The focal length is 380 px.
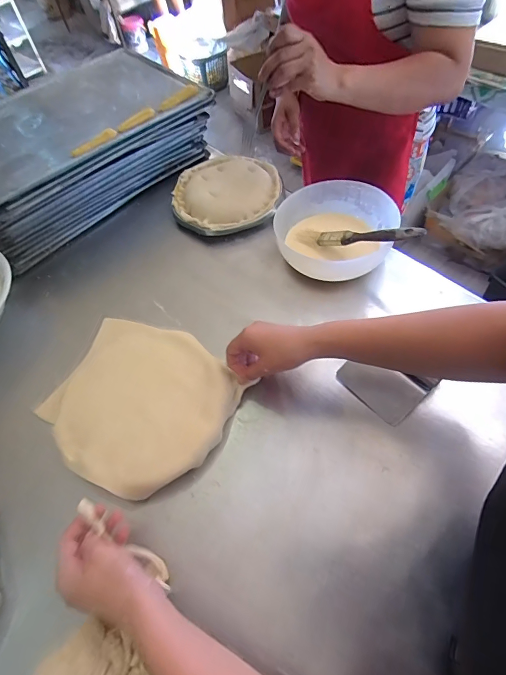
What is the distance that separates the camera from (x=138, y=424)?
0.45m

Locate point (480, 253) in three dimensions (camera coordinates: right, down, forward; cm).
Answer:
(96.7, -35.6, 159.9)

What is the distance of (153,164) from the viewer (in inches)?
29.18

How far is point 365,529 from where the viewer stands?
0.41 m

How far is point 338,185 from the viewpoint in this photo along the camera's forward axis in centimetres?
61.8

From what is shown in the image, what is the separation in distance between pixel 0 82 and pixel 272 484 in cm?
221.3

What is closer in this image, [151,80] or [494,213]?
[151,80]

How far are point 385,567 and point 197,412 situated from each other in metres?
0.26

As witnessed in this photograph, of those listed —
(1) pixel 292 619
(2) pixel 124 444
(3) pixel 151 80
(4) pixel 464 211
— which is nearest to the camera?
(1) pixel 292 619

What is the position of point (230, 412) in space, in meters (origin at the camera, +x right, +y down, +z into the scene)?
(-0.028, 0.095, 0.478)

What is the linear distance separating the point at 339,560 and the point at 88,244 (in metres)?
0.65

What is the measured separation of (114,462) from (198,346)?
0.18 m

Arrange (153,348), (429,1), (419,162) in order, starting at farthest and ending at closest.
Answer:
(419,162) > (429,1) > (153,348)

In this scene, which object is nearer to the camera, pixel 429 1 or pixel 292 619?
pixel 292 619

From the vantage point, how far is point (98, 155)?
657 mm

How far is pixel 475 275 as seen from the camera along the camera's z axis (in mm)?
1716

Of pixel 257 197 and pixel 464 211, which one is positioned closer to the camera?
pixel 257 197

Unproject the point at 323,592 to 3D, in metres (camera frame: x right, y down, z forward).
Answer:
(0.071, 0.259, 0.383)

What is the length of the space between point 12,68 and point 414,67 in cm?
184.9

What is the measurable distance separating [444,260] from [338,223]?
1354mm

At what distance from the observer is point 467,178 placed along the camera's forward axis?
171.5cm

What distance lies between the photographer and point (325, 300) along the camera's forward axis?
568mm

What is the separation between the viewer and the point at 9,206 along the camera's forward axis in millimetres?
601
